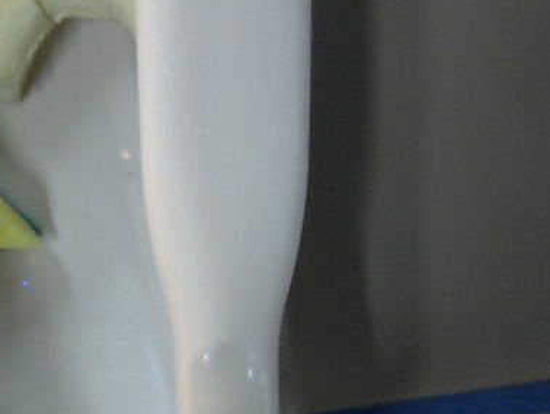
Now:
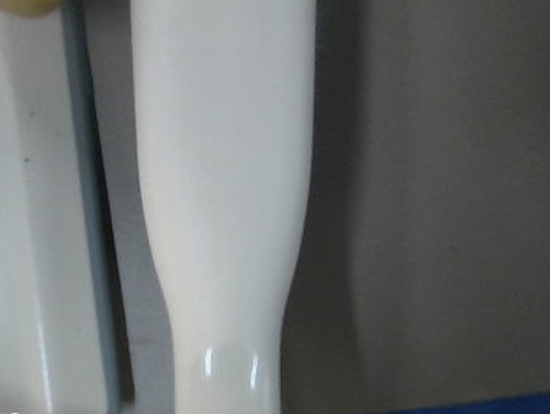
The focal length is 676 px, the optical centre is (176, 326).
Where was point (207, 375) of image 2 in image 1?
moved
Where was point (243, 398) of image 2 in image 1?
moved
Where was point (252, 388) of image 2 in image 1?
moved
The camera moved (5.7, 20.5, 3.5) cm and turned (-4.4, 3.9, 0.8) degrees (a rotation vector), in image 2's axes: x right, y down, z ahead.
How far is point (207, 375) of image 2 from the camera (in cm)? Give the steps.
Same point in image 1: it moved, so can't triangulate
Depth ≈ 15.3 cm
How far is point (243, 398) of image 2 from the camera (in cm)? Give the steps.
Same point in image 1: it moved, so can't triangulate
Depth ≈ 15.1 cm
